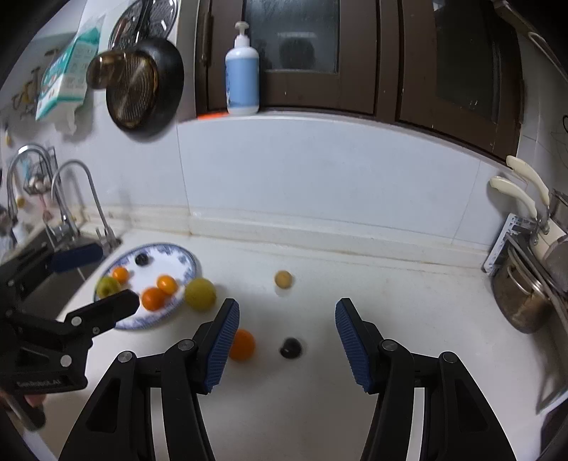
Comparing how far the yellow-green fruit located at (x=201, y=293) and the spot at pixel (x=264, y=275) are from the camera, the nearer is the yellow-green fruit located at (x=201, y=293).
Looking at the dark plum located at (x=142, y=260) and the soap bottle located at (x=242, y=82), what sits nearer the lens is the soap bottle.
The estimated distance from the small tan fruit located at (x=283, y=279) to the green apple located at (x=108, y=286) is 29.8 cm.
In camera coordinates, the green apple located at (x=108, y=286) has a depth of 26.9 cm.
The vector from the dark plum located at (x=142, y=260) to the yellow-green fruit located at (x=201, y=293) has a length of 18.3 cm.
For the spot at pixel (x=230, y=320) versus the small tan fruit located at (x=283, y=279), the deeper object is the small tan fruit located at (x=283, y=279).
